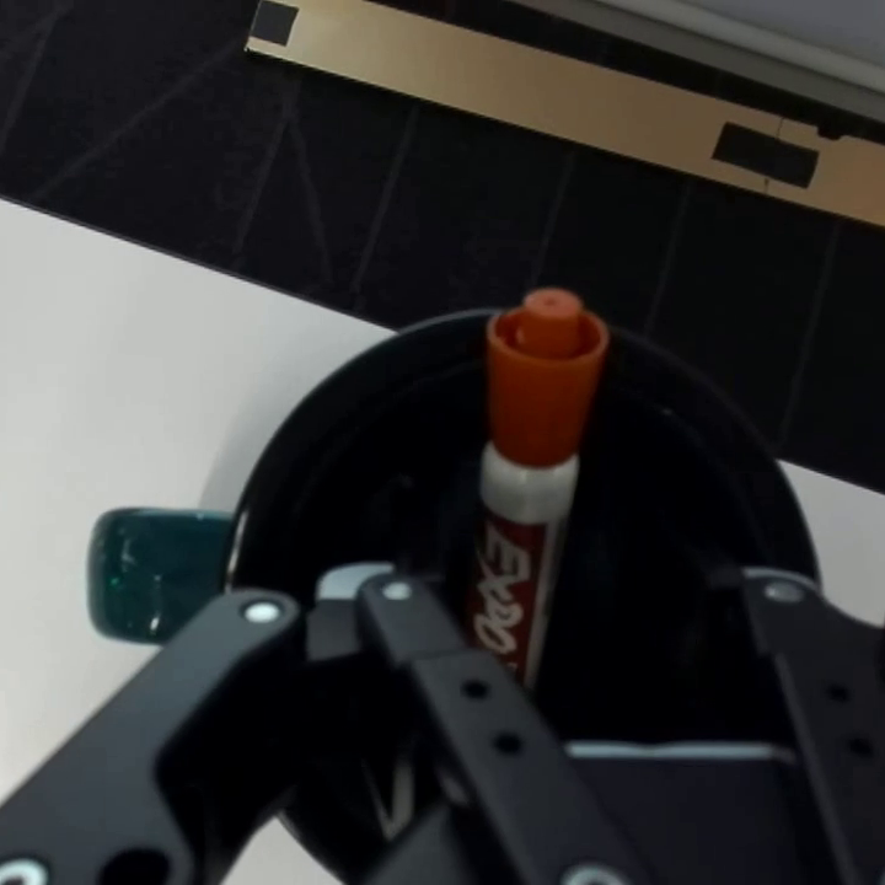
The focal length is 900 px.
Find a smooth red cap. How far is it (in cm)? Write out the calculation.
Location: (550, 333)
Opposite edges: (547, 289), (547, 465)
Span in the image = 465 - 289 = 176 px
True span: about 3.0 cm
Depth = focal length * true span / span in the image = 900 * 3.0 / 176 = 15.3 cm
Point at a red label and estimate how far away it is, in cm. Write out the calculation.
Location: (511, 545)
Opposite edges: (470, 592), (537, 601)
Span in the image = sqrt((537 - 470)^2 + (601 - 592)^2) = 68 px
True span: about 1.3 cm
Depth = focal length * true span / span in the image = 900 * 1.3 / 68 = 17.2 cm
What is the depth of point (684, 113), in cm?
107.8
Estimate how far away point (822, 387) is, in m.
1.037
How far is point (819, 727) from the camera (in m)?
0.091
